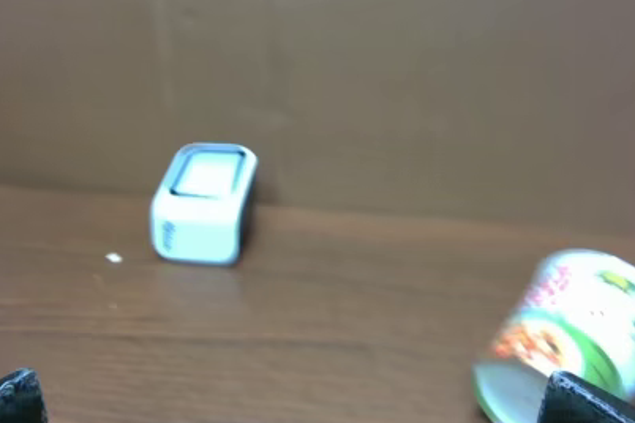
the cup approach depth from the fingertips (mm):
171
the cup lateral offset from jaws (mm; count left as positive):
-177
